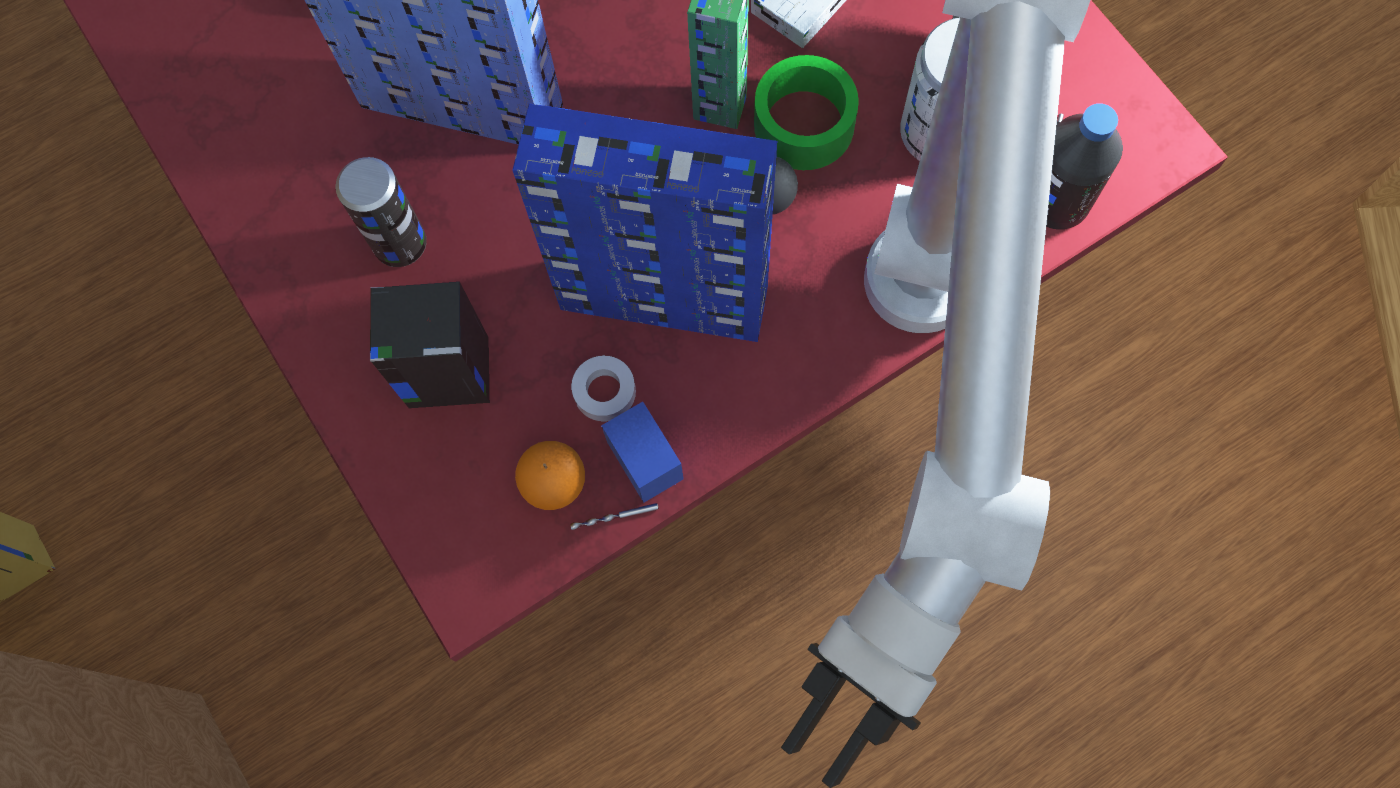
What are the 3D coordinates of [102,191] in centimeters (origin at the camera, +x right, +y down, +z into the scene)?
(-106.5, -36.1, 237.0)

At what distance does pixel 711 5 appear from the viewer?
1153mm

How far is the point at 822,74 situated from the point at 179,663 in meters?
1.455

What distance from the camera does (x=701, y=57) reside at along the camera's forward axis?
47.90 inches

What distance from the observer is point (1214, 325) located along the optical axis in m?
2.245

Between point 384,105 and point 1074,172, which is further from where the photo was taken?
point 384,105

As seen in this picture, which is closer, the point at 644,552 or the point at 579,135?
the point at 579,135

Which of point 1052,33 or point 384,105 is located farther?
point 384,105

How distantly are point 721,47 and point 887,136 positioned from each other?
219 mm

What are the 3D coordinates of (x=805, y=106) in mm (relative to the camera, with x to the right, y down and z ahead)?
(106, -288, 1334)

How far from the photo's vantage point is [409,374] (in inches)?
45.49

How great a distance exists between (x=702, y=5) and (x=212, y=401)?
141.4 cm

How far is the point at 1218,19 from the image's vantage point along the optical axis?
2420mm

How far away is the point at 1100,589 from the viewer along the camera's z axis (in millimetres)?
2117

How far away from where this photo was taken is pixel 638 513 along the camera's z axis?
3.966ft

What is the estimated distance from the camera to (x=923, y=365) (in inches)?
88.03

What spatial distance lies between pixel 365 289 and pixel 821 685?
60.5cm
